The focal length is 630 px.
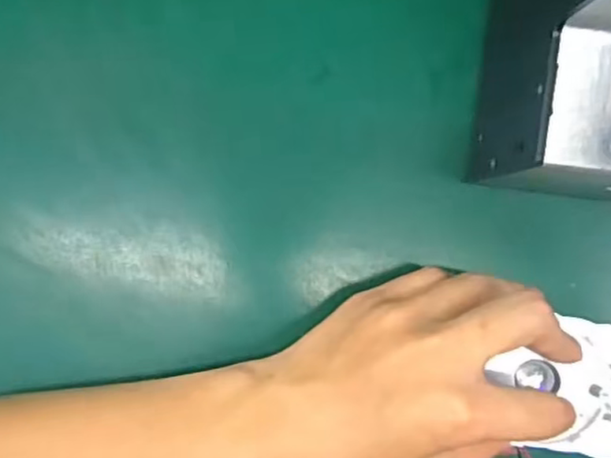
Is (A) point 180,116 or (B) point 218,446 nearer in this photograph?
(B) point 218,446

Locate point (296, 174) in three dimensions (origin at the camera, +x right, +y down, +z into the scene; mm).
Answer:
(-6, -28, 329)

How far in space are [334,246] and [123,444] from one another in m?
0.142

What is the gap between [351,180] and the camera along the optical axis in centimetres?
33.2

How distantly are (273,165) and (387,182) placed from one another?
0.059 m

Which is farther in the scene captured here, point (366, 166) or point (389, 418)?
point (366, 166)

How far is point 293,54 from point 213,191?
0.081 m

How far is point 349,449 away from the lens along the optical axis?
251mm

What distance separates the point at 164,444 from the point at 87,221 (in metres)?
0.120

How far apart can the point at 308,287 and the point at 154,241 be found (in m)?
0.083

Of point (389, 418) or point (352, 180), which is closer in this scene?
point (389, 418)

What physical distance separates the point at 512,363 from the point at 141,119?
0.215 metres

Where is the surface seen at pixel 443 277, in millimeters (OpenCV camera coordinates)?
(62, 22, 300)

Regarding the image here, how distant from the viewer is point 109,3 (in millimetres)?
319

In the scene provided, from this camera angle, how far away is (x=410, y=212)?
0.334 m

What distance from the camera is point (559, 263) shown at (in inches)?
13.18

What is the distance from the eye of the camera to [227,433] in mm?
261

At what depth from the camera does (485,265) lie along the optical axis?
33.5cm

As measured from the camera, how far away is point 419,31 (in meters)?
0.331

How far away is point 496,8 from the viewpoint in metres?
0.328

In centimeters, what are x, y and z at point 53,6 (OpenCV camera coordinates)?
(-13.2, -11.6, 31.6)
